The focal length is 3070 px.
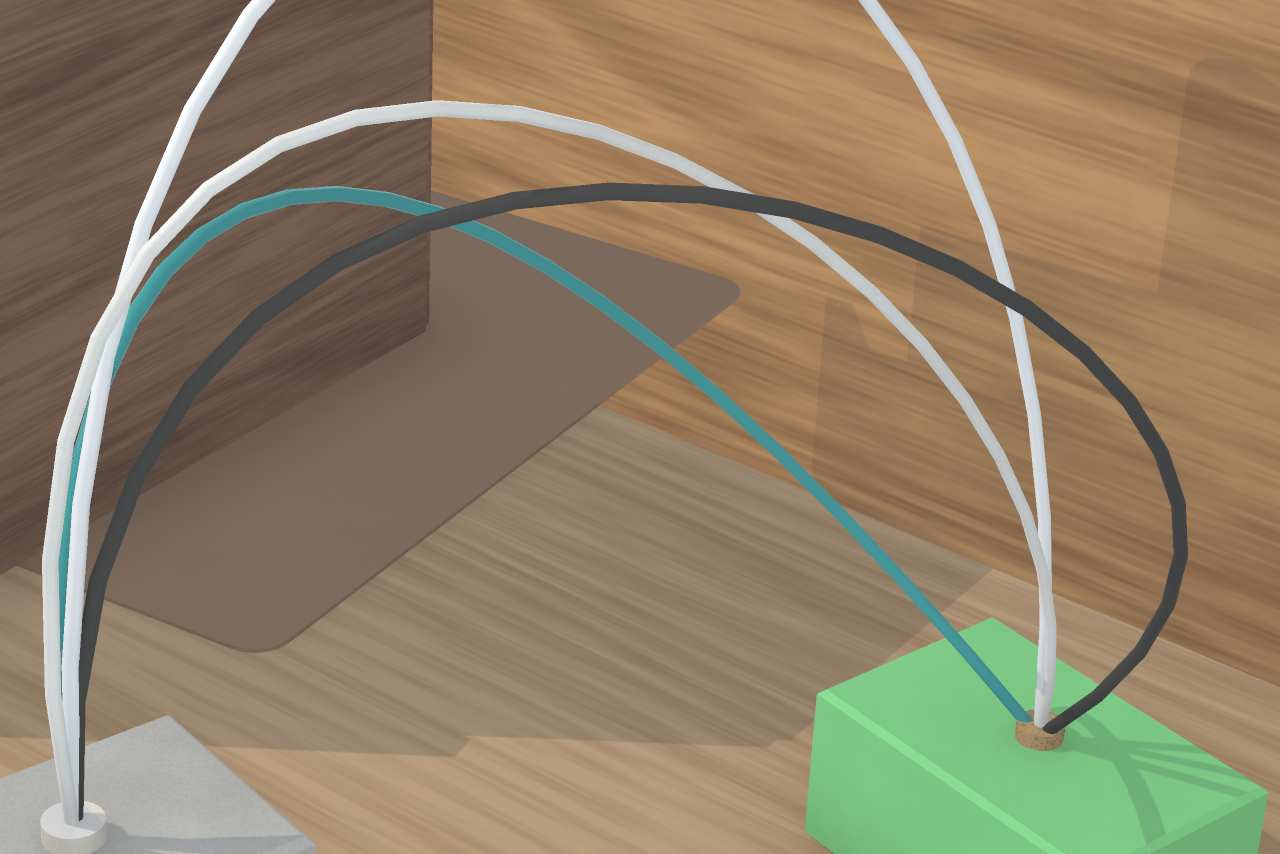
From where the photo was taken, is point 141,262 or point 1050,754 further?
point 1050,754

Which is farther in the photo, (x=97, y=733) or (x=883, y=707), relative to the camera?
(x=97, y=733)

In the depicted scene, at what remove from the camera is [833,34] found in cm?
150.9

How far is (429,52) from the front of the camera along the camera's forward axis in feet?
3.926

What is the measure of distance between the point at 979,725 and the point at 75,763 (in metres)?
0.335

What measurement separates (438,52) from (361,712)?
73.2 centimetres

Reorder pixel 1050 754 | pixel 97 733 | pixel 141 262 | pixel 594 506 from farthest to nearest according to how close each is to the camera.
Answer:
pixel 594 506 → pixel 97 733 → pixel 1050 754 → pixel 141 262

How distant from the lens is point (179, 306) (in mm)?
1111

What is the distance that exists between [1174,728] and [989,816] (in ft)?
0.520

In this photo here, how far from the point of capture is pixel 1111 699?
939 mm

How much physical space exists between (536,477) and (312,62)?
0.175 meters

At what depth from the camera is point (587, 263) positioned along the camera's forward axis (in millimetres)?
1311

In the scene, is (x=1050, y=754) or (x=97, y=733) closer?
(x=1050, y=754)

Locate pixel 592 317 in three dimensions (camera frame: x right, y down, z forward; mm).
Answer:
(-20, -45, 1267)

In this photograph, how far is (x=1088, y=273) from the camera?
4.812 feet

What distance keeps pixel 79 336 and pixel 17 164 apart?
7.8 cm

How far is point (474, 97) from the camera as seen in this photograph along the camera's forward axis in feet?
5.499

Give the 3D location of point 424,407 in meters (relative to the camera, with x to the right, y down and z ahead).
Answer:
(-0.084, -0.008, 1.194)

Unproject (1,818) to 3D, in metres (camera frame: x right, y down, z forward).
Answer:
(-0.144, 0.088, 0.692)

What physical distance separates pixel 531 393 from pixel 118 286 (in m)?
0.565

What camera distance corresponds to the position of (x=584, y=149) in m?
1.640

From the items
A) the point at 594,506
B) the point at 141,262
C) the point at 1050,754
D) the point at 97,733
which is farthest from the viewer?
the point at 594,506

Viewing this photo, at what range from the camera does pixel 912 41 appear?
4.858 ft
